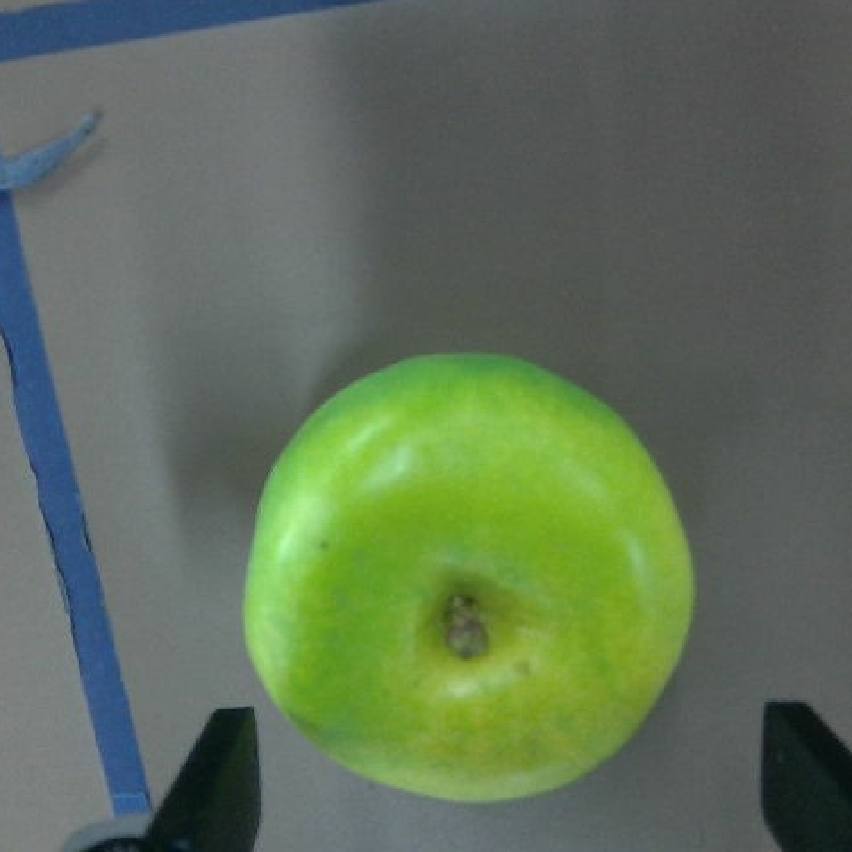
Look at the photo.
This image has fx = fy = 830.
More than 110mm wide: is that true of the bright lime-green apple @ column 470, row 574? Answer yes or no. No
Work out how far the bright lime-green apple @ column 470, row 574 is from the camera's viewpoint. 147mm
